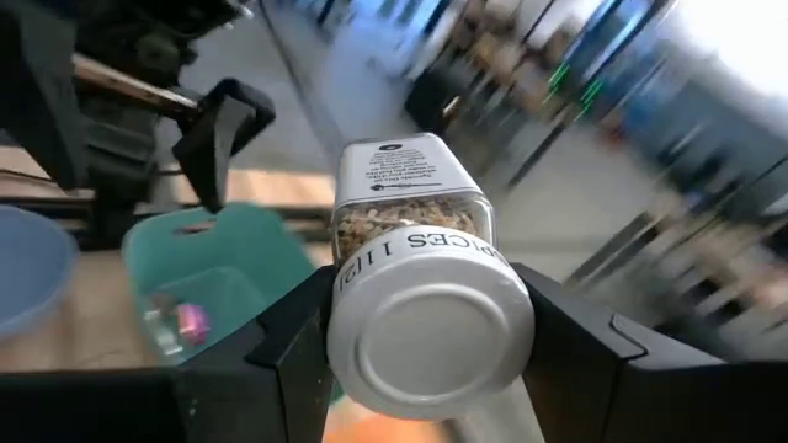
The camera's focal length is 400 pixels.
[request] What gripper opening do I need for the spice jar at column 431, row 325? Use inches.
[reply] 1.5
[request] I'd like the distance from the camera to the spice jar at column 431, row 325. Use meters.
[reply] 0.084
